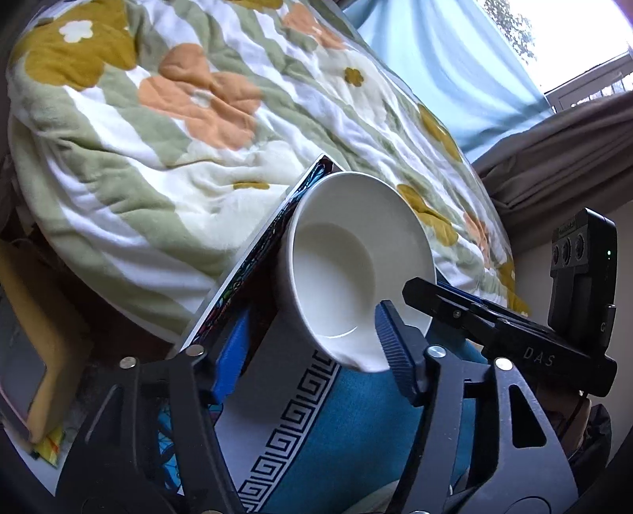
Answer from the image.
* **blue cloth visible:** yes
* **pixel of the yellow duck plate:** not in this picture
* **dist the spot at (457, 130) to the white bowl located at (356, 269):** 131 cm
